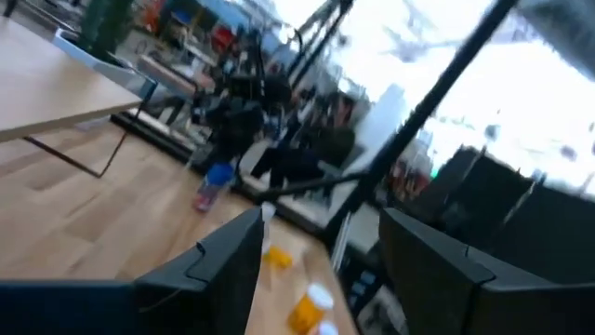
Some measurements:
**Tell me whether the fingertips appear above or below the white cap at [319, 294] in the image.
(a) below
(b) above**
b

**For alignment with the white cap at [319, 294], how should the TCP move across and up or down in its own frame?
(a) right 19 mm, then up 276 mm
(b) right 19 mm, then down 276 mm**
b

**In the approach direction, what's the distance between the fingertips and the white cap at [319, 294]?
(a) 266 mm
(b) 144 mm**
a

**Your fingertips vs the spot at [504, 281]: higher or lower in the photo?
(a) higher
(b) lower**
a

